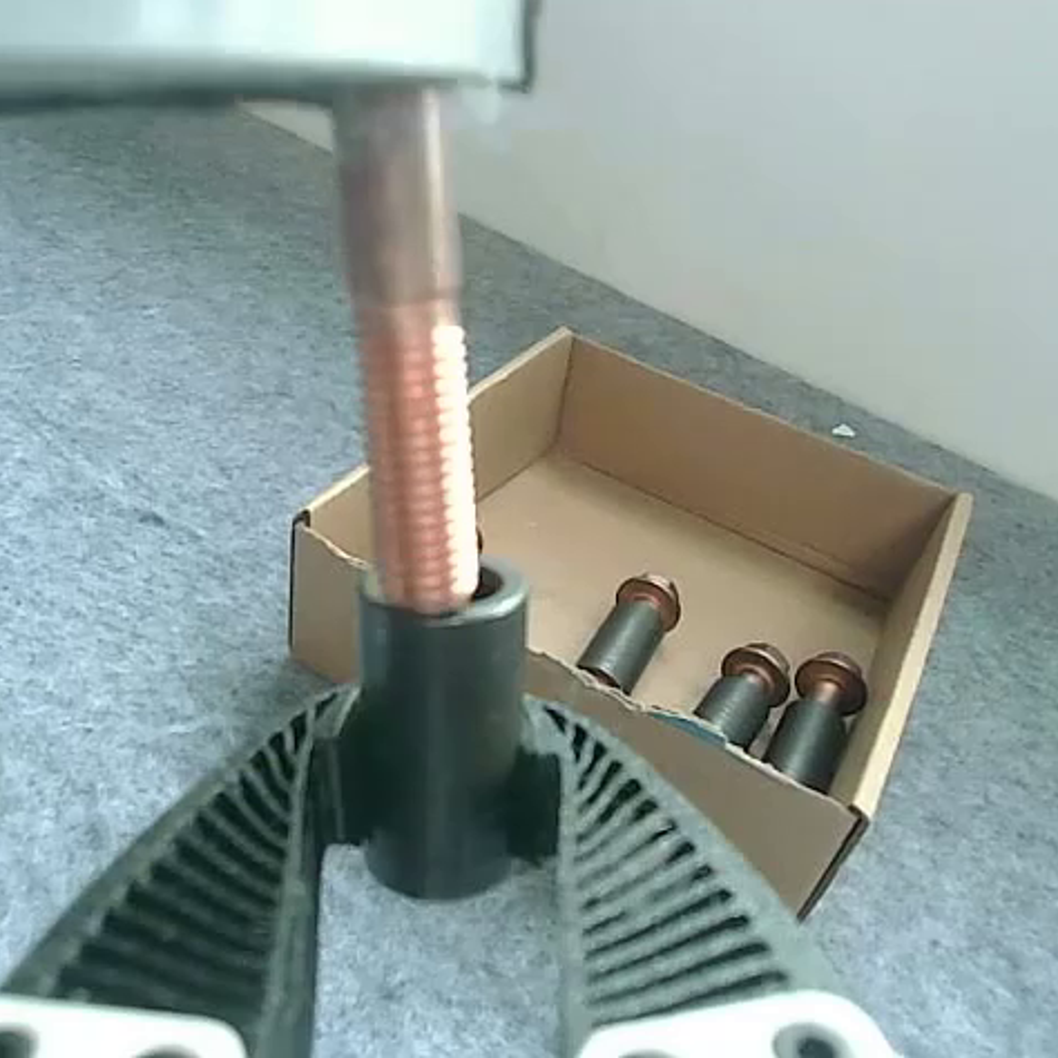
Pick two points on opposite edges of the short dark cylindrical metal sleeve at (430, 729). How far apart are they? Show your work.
Real size ≈ 1.7 cm
Endpoints: (364, 729), (521, 729)
Size in pixels = 521 − 364 = 157 px
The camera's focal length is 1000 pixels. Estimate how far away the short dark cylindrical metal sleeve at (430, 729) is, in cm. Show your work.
Depth = focal length × real size / size in pixels = 1000 × 1.7 / 157 = 10.8 cm
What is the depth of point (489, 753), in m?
0.11
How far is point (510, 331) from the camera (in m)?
0.47
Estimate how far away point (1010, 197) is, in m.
0.40
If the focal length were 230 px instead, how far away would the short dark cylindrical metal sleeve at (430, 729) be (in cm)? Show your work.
Depth = focal length × real size / size in pixels = 230 × 1.7 / 157 = 2.5 cm
